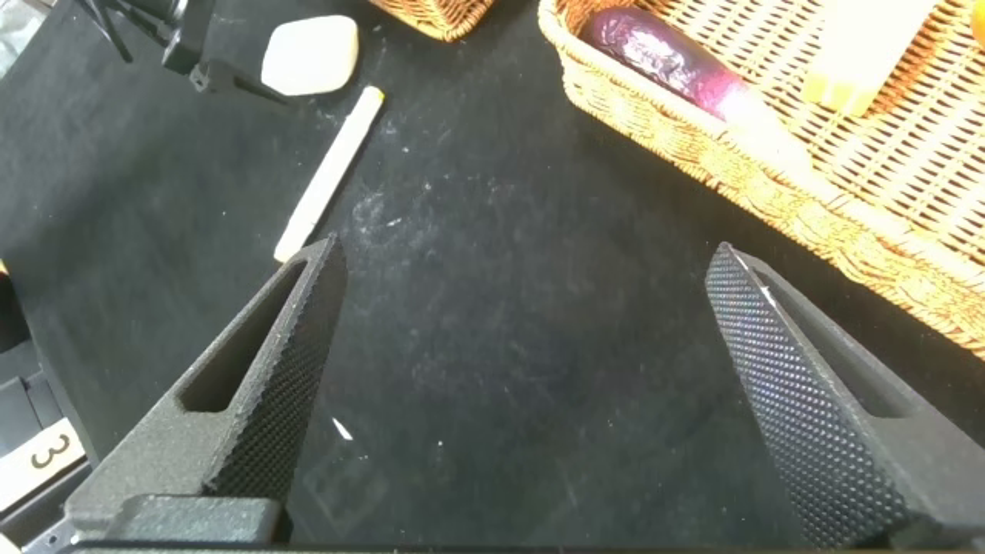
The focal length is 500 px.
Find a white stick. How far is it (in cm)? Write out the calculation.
Location: (350, 137)
Edges: (281, 260), (377, 90)
Apparent span = √((377 - 281)² + (260 - 90)²) = 195 px
True span ≈ 15.4 cm
Depth = focal length · true span / apparent span = 500 · 15.4 / 195 = 39.5 cm
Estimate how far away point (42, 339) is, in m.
0.481
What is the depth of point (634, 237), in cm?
30.2
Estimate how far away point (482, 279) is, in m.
0.332
